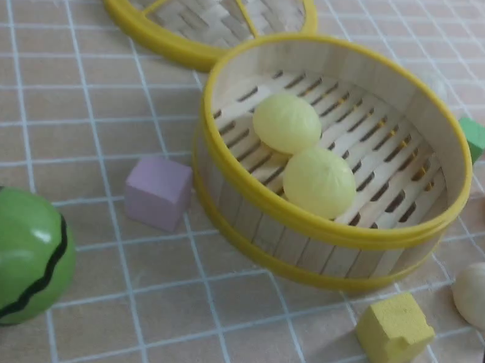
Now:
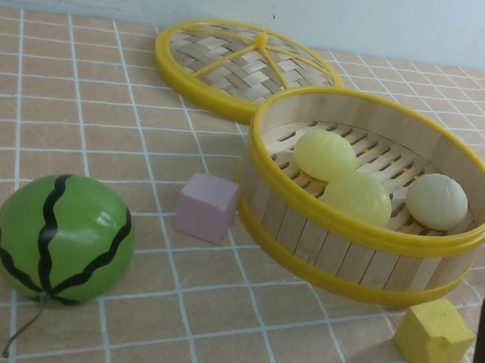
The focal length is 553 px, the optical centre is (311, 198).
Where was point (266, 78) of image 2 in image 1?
[226, 13]
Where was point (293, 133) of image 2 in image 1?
[254, 90]
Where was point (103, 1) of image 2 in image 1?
out of view
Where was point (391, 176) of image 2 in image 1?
[361, 138]
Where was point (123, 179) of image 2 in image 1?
[68, 157]
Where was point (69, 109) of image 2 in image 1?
[4, 67]
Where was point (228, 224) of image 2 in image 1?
[183, 207]
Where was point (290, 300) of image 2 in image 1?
[249, 292]
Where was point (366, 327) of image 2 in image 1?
[326, 317]
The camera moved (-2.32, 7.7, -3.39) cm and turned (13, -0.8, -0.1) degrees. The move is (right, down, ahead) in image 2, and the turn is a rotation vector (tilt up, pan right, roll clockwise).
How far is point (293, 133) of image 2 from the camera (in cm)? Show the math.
Match in image 1: (254, 90)
Lens distortion: small
With the camera's turn undone = (254, 90) rotated by (-13, 0.8, 0.1) degrees = (263, 217)
Parallax in y = 217 - 133 = 84 px
Pixels from centre = 217 - 198 = 19 px
Depth = (focal length * move down - pixels from centre * move ahead) / parallax = (553 * 7.7 - 19 * (-3.39)) / 84 = (4258.1 - (-64.41)) / 84 = 4322.51 / 84 = 51.5 cm
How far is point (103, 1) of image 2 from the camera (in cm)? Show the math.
Match in image 1: out of view, so can't triangulate
Depth ≈ 64.6 cm
